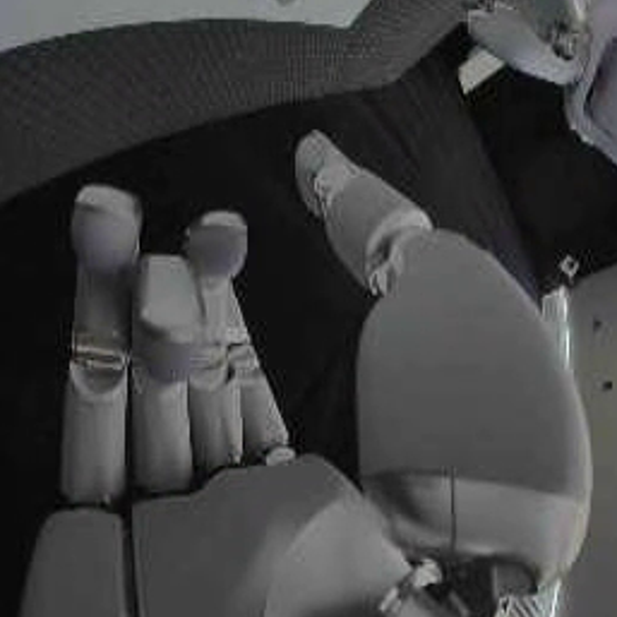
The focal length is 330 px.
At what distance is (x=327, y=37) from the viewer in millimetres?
308

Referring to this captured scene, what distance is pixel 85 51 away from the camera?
12.9 centimetres

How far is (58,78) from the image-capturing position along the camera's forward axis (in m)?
0.13

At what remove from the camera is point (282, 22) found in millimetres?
233

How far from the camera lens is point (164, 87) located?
0.21 m

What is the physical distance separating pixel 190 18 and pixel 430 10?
1.379 feet

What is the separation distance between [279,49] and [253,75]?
35 millimetres

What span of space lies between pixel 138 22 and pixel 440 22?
555 millimetres

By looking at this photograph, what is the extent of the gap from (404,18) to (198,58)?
0.33 m

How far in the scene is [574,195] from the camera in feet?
6.53

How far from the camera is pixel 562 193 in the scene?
203.6 centimetres

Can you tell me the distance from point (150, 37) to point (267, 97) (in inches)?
8.51

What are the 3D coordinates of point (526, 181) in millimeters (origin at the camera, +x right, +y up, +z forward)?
(1767, 781, 2174)

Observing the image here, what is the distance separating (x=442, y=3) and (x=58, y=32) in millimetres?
523

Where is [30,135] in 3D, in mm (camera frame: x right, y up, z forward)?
(-175, 83, 144)

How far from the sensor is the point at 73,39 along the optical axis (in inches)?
4.58

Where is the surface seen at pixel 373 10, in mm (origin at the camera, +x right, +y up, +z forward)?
(78, 273, 305)

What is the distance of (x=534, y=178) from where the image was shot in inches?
83.75
